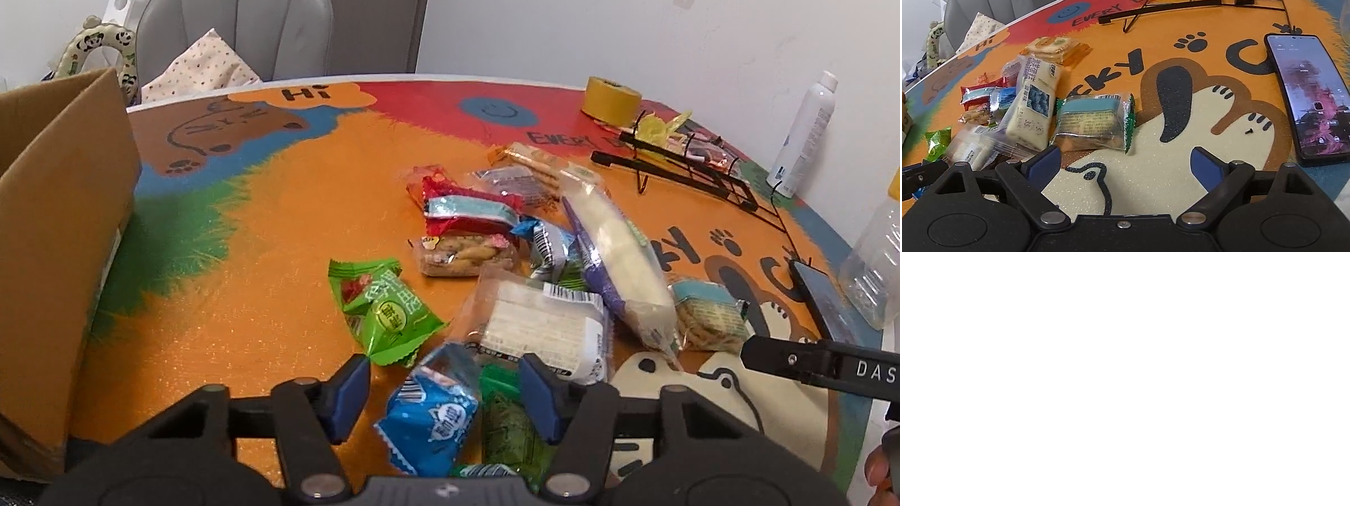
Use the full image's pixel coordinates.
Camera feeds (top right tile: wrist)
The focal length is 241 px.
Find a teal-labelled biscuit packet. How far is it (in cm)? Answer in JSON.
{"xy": [1094, 124], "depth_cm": 18.9}
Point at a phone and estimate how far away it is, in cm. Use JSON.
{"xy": [1316, 95], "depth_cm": 15.8}
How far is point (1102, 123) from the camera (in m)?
0.188
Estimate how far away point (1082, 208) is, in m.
0.157
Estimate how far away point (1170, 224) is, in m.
0.055
